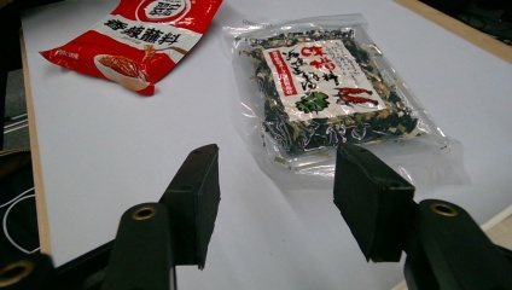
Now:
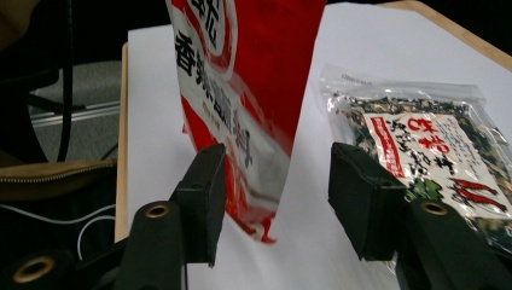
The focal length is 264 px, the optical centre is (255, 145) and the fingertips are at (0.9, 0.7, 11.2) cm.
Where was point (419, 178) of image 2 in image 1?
[309, 92]
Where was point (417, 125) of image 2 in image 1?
[309, 51]
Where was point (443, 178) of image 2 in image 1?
[329, 88]
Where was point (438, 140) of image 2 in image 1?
[327, 61]
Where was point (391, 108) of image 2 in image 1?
[287, 41]
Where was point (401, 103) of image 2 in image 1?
[296, 36]
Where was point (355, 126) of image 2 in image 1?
[255, 61]
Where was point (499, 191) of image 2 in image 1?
[373, 91]
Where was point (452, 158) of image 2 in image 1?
[337, 73]
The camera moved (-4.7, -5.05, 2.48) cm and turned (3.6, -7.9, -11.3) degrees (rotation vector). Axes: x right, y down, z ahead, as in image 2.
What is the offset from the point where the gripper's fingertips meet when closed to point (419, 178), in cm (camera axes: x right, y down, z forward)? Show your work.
In image 1: (309, 92)
Lens distortion: small
Without the rotation = (309, 92) rotated by (-3.6, 7.9, 11.3) degrees = (356, 123)
Shift in x = 356 - 419 = -63 px
Pixels from centre = 356 - 255 = 101 px
Depth = (focal length · move right - pixels from centre · move ahead) / shift = (264 · (-4.7) - 101 · 2.48) / (-63) = (-1240.8 - 250.48) / (-63) = -1491.28 / (-63) = 23.7 cm
Right of the camera ≈ 14.9 cm
Down from the camera ≈ 3.0 cm
Offset = (right, down, depth) - fingertips = (14.9, 3.0, 23.7) - (0.9, 0.7, 11.2) = (14.0, 2.3, 12.5) cm
Would closing now pinch that exact spot? no
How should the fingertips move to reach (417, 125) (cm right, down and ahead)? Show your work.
In image 1: (309, 51)
Lens distortion: small
Without the rotation = (309, 51) rotated by (-3.6, 7.9, 11.3) degrees = (363, 82)
Shift in x = 363 - 417 = -54 px
Pixels from centre = 363 - 255 = 108 px
Depth = (focal length · move right - pixels from centre · move ahead) / shift = (264 · (-4.7) - 108 · 2.48) / (-54) = (-1240.8 - 267.84) / (-54) = -1508.64 / (-54) = 27.9 cm
Right of the camera = (x - centre x) · depth / focal length = (417 - 255) · 27.9 / 264 = 17.1 cm
Down from the camera = (y - centre y) · depth / focal length = (125 - 145) · 27.9 / 264 = -2.1 cm
Offset = (right, down, depth) - fingertips = (17.1, -2.1, 27.9) - (0.9, 0.7, 11.2) = (16.2, -2.8, 16.7) cm
Would closing now pinch that exact spot? no
